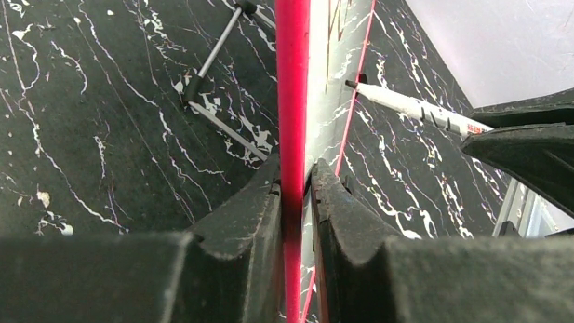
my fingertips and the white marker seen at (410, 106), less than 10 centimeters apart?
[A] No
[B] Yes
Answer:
B
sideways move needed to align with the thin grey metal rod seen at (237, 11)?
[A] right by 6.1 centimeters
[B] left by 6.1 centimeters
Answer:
B
